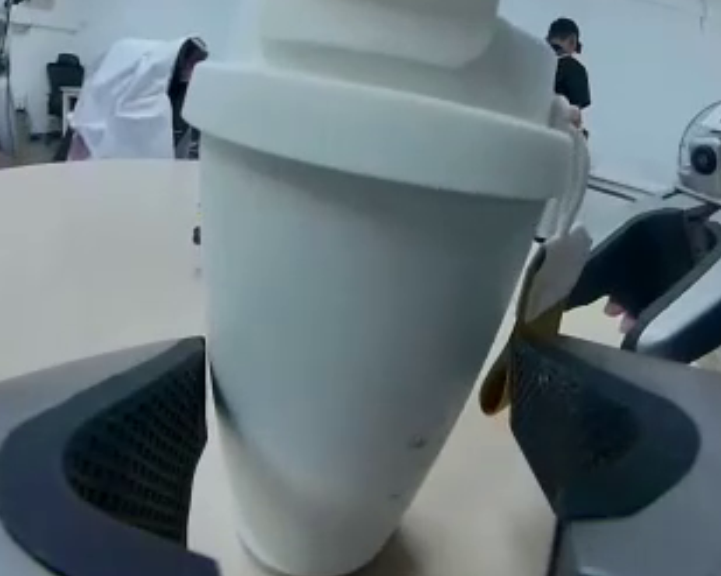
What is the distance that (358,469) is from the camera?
8.2 centimetres

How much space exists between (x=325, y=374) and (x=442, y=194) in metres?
0.04

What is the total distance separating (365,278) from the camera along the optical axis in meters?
0.05

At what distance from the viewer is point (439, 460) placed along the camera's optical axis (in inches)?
8.07

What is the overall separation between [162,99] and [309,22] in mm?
973

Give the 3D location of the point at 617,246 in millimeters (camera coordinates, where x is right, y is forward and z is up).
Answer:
(150, 182, 16)

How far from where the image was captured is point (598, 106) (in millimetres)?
2262

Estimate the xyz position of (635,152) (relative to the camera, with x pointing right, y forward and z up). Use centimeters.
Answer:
(232.1, 234.6, 97.0)

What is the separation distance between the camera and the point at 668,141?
2.23 metres

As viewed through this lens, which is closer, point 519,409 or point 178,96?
point 519,409

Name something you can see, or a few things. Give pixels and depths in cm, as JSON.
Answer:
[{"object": "white cup", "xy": [367, 278], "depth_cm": 5.2}, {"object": "white lid", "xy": [376, 47], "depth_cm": 4.0}]

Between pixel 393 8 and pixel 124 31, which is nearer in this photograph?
pixel 393 8

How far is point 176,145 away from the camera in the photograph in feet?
2.65

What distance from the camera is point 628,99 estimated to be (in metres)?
2.17

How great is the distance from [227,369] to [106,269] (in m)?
0.31

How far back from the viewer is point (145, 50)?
30.55 inches

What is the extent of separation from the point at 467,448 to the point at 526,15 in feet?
10.35

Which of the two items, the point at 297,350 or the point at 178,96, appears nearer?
the point at 297,350
